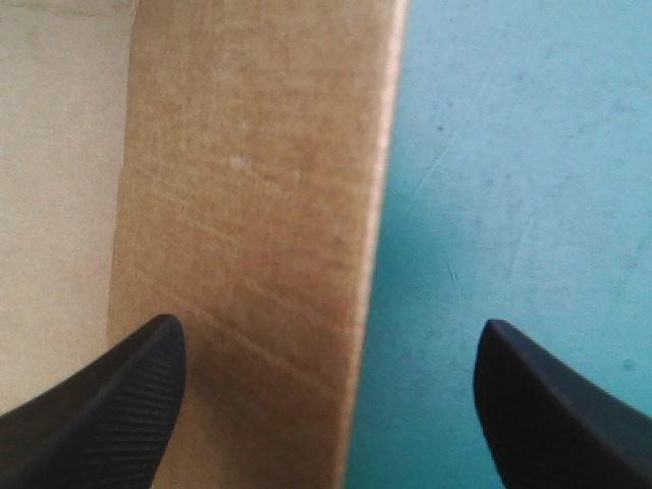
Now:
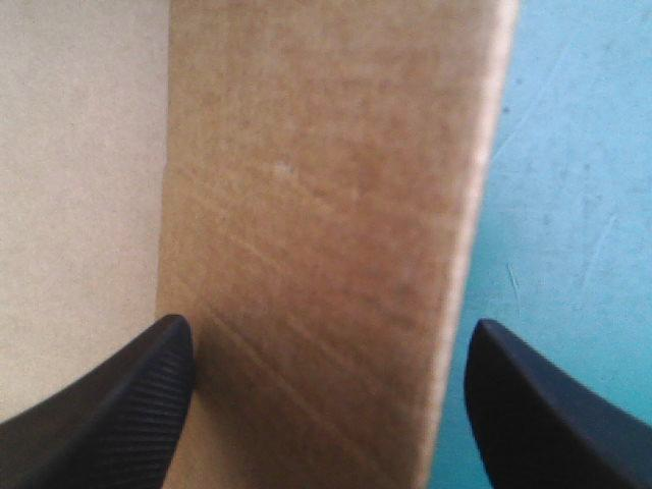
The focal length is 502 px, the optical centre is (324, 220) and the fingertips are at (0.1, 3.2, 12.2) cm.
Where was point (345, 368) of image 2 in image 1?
[292, 310]
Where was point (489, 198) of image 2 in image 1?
[430, 202]
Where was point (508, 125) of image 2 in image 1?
[443, 141]
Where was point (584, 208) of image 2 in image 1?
[508, 210]
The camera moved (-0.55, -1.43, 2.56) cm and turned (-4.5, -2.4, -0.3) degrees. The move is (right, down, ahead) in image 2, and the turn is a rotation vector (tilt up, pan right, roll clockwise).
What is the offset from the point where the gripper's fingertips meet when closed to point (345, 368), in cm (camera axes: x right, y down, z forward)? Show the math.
In image 1: (292, 310)
Lens distortion: small
With the camera's turn undone = (292, 310) rotated by (4.5, 2.4, 0.3) degrees = (313, 270)
Parallax in y = 270 − 368 = -98 px
Pixels from centre = 270 − 220 = 50 px
Depth = (focal length × move down − pixels from centre × move ahead) / parallax = (502 × (-1.43) − 50 × 2.56) / (-98) = (-717.86 − 128) / (-98) = -845.86 / (-98) = 8.6 cm
Right of the camera = (x − centre x) × depth / focal length = (345 − 324) × 8.6 / 502 = 0.4 cm
Down from the camera = (y − centre y) × depth / focal length = (368 − 220) × 8.6 / 502 = 2.5 cm
Offset = (right, down, depth) − fingertips = (0.4, 2.5, 8.6) − (0.1, 3.2, 12.2) = (0.3, -0.7, -3.6) cm
Would the fingertips close on that exact spot? no
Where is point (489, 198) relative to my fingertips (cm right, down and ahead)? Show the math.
In image 1: (430, 202)
Lens distortion: small
With the camera's turn undone = (430, 202) rotated by (4.5, 2.4, 0.3) degrees = (453, 163)
Parallax in x = 453 − 489 = -36 px
Pixels from centre = 453 − 324 = 129 px
Depth = (focal length × move right − pixels from centre × move ahead) / parallax = (502 × (-0.55) − 129 × 2.56) / (-36) = (-276.1 − 330.24) / (-36) = -606.34 / (-36) = 16.8 cm
Right of the camera = (x − centre x) × depth / focal length = (489 − 324) × 16.8 / 502 = 5.5 cm
Down from the camera = (y − centre y) × depth / focal length = (198 − 220) × 16.8 / 502 = -0.7 cm
Offset = (right, down, depth) − fingertips = (5.5, -0.7, 16.8) − (0.1, 3.2, 12.2) = (5.4, -3.9, 4.6) cm
Would the fingertips close on that exact spot? no
